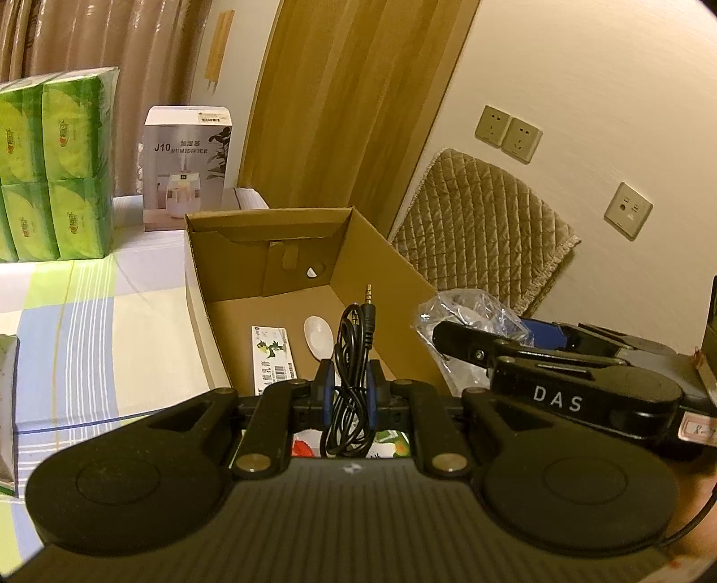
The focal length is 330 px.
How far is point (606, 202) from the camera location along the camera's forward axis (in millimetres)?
518

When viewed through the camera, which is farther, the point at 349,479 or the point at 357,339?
the point at 357,339

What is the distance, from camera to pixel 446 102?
781mm

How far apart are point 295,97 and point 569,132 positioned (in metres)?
0.58

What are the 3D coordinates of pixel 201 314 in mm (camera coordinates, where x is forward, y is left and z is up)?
(233, 113, -20)

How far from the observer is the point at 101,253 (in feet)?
1.25

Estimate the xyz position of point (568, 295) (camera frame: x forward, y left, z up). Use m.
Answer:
(0.623, -0.471, -0.018)

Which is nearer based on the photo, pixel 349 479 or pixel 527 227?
pixel 349 479

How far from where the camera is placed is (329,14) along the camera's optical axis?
488mm

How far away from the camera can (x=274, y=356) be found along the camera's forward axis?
1.022 feet

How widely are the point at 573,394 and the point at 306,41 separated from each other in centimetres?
67.7

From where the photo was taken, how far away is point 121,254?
16.06 inches

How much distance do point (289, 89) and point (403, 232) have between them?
1.564 ft

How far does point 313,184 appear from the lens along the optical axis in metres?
0.76

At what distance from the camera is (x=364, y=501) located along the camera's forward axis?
0.05 metres

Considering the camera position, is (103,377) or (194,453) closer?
(194,453)

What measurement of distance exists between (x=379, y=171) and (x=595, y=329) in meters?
0.75

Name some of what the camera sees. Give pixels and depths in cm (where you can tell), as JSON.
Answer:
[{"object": "open cardboard box", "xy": [269, 265], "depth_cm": 40.4}, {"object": "white spoon", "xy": [319, 337], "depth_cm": 39.4}, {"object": "small printed packet", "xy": [274, 354], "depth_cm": 31.3}, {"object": "coiled black audio cable", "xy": [352, 359]}, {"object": "white humidifier carton", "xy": [186, 166], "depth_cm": 42.9}, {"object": "table", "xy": [90, 314], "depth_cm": 31.5}]
